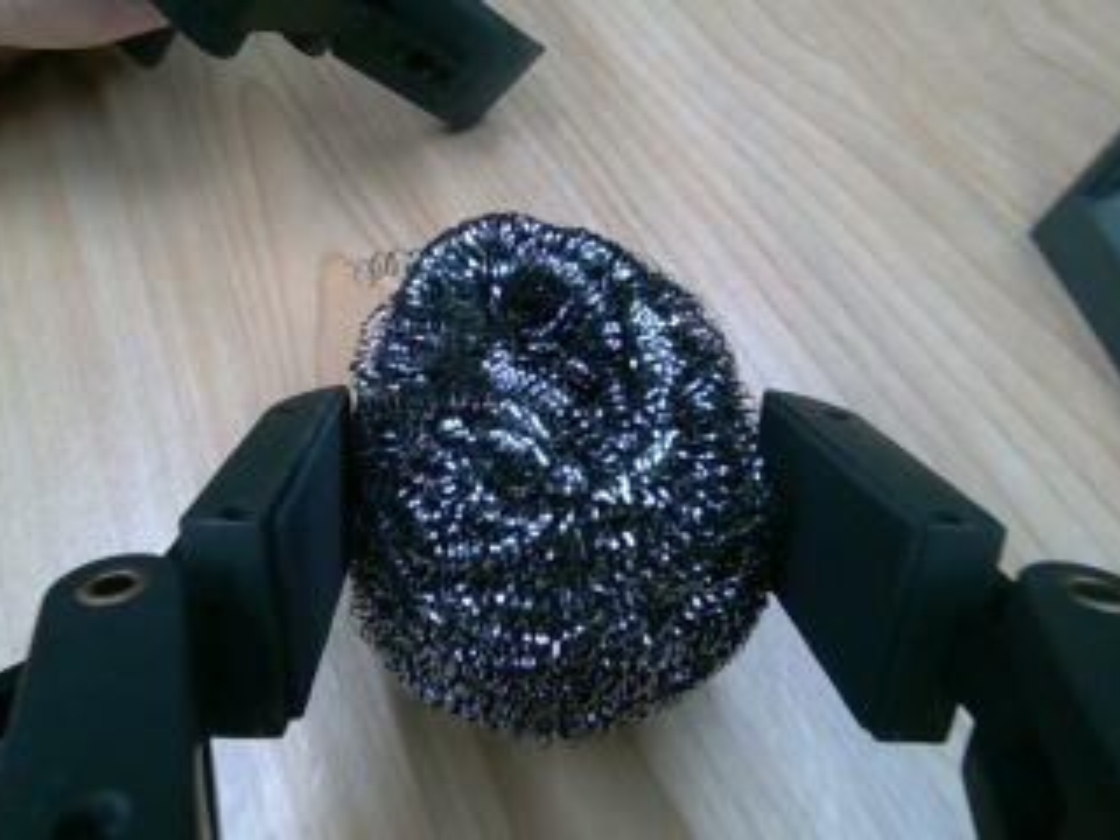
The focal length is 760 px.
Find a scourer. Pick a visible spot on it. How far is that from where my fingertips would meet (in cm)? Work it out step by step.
Where the fingertips would meet: at (552, 463), depth ≈ 11.2 cm
Scourer: at (568, 509), depth ≈ 7.4 cm
Forward = object depth - fingertip depth = 7.4 - 11.2 = -3.8 cm
Right of the fingertips ≈ -0.1 cm
Down from the fingertips ≈ 0.2 cm
Straight-line distance = sqrt(forward^2 + right^2 + down^2) = sqrt((-3.8)^2 + (-0.1)^2 + 0.2^2) = 3.8 cm
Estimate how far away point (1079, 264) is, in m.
0.15
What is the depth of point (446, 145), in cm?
17.4
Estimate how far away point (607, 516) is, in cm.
7.4
